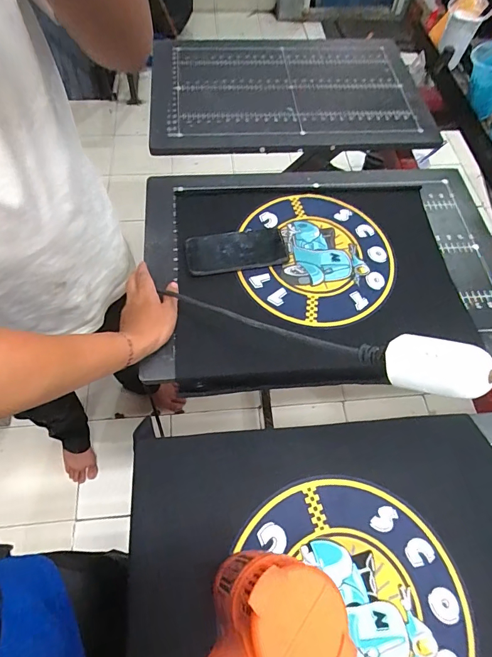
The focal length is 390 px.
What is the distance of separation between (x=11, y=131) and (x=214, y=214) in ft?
1.063

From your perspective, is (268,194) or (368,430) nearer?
(368,430)

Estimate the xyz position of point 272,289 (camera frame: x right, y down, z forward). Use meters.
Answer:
(0.041, -0.062, 0.614)

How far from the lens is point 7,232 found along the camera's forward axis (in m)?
0.449

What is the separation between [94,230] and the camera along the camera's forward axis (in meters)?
0.573

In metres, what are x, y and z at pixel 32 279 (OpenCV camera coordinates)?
(-0.282, -0.065, 0.516)

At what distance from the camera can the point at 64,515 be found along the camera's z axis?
124.6 centimetres

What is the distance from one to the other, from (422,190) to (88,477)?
1.258 meters

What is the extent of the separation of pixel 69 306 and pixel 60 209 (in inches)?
6.27

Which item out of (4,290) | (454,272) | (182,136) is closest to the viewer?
(4,290)

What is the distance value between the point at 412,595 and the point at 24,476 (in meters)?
1.277

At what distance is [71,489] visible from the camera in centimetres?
128.2

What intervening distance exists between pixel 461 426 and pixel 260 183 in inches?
20.40

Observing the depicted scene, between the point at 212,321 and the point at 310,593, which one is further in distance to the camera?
the point at 212,321

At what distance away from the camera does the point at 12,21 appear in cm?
40.4

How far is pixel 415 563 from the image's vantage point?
0.441 metres

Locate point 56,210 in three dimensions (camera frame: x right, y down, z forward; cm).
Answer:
(-23.7, -14.7, 48.7)

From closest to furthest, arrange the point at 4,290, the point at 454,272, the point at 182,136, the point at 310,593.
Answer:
1. the point at 310,593
2. the point at 4,290
3. the point at 454,272
4. the point at 182,136

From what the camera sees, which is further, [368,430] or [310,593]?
[368,430]

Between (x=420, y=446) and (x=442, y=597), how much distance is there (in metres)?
0.163

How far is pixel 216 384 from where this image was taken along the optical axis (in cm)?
55.7

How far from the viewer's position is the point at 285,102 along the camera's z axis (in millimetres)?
830

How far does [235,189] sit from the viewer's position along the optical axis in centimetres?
71.7
